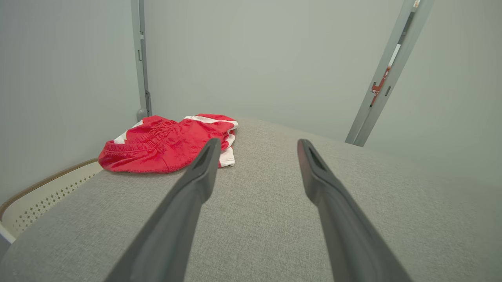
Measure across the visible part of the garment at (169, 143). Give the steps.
Actual span ~ 21.6 cm
Opposite edges: (104, 146), (233, 141)
Apparent span = sqrt((233 - 104)**2 + (146 - 141)**2) = 129 px
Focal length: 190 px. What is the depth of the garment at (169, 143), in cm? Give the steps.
Distance from the camera = focal length * actual span / apparent span = 190 * 21.6 / 129 = 31.8 cm
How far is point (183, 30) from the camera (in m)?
0.789
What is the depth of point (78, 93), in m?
0.518
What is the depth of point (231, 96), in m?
0.855
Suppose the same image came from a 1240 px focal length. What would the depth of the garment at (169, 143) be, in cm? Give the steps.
Distance from the camera = focal length * actual span / apparent span = 1240 * 21.6 / 129 = 207.6 cm
